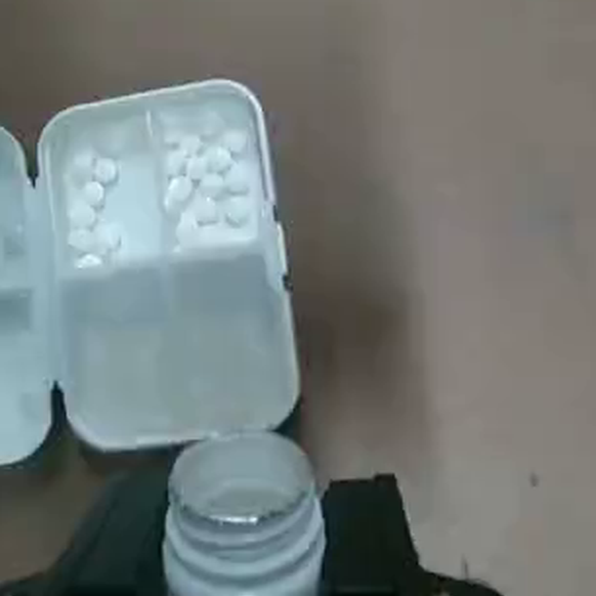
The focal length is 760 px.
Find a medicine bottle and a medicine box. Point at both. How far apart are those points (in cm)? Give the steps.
Medicine bottle: pixel (237, 524), depth ≈ 11.4 cm
Medicine box: pixel (165, 268), depth ≈ 23.6 cm
Difference across the image ≈ 5.1 cm
Depth difference = 23.6 - 11.4 = 12.2 cm
Straight-line distance = sqrt(difference across the image^2 + depth difference^2) = sqrt(5.1^2 + 12.2^2) = 13.2 cm
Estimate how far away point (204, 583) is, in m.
0.117
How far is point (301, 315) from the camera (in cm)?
25.2
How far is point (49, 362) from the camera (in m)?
0.239
